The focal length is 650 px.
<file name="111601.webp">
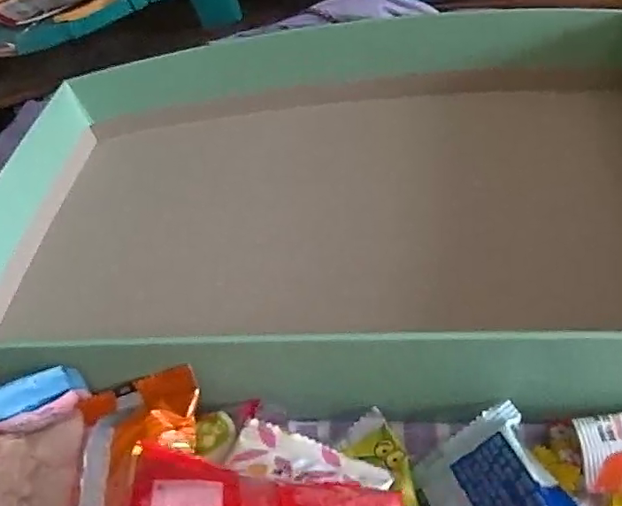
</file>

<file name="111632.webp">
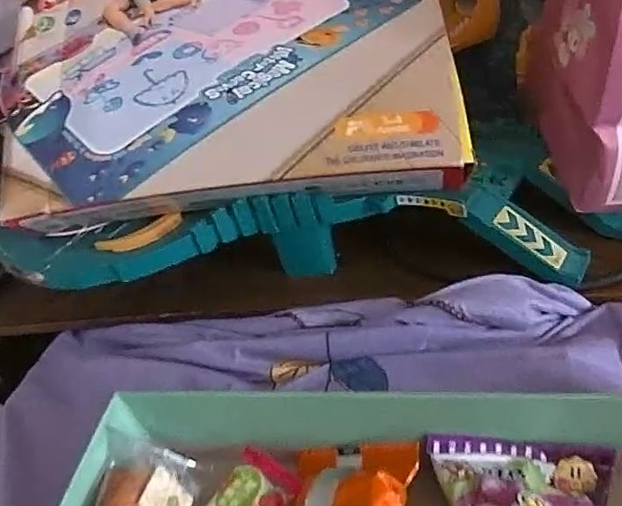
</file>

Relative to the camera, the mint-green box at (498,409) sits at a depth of 28.1 centimetres.
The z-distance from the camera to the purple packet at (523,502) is 25.6 centimetres.
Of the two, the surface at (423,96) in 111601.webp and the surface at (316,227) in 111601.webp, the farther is the surface at (423,96) in 111601.webp.
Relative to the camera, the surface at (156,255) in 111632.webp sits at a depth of 42.5 centimetres.
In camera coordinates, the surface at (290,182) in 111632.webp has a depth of 39.9 centimetres.
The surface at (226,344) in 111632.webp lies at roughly 40.3 centimetres from the camera.
